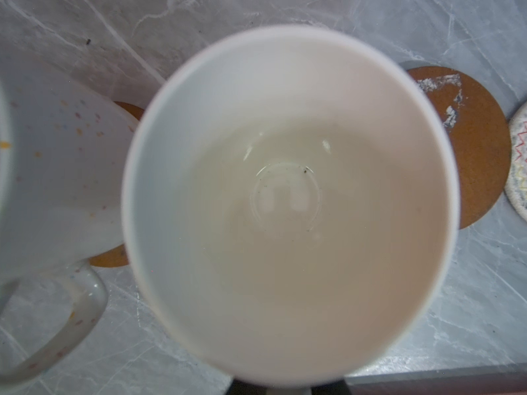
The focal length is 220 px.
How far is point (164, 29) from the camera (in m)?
0.171
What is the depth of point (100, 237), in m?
0.102
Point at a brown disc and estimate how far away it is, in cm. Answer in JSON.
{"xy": [468, 109], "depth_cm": 15.5}
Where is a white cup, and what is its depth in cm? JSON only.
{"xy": [274, 344], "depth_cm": 6.3}
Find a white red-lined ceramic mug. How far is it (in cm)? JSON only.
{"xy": [55, 133], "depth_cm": 7.3}
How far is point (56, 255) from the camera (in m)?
0.086
